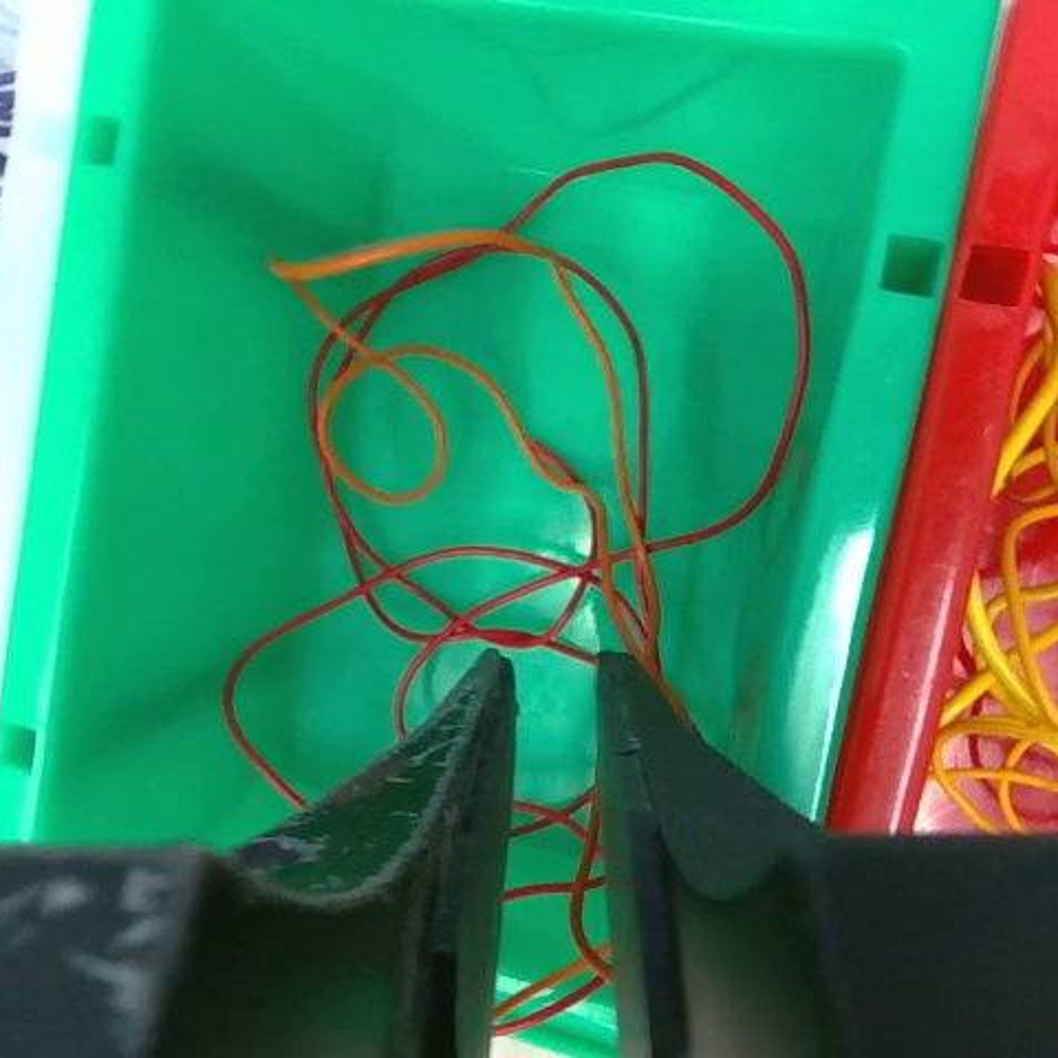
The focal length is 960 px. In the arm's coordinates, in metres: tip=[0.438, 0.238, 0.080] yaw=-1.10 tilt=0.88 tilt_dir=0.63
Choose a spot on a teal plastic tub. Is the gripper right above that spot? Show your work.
Teal plastic tub: pixel (300, 131)
Where the gripper would land: (606, 634)
Offset right in the picture ≈ -0.048 m
Offset up in the picture ≈ 0.091 m
Picture right, in the arm's axes = (cos(yaw), sin(yaw)) = (cos(-1.10), sin(-1.10)) = (0.454, -0.891)
Picture up, in the arm's axes = (-sin(yaw), cos(yaw)) = (0.891, 0.454)
Move = offset right * picture right + offset up * picture up = -0.048 * (0.454, -0.891) + 0.091 * (0.891, 0.454) = (0.059, 0.084) m
New position = tip + move = (0.438, 0.238) + (0.059, 0.084) = (0.497, 0.322) m
Length of the move = sqrt(0.059^2 + 0.084^2) = 0.103 m
Lined up (within 0.02 m)? 0.103 >= 0.02, so no
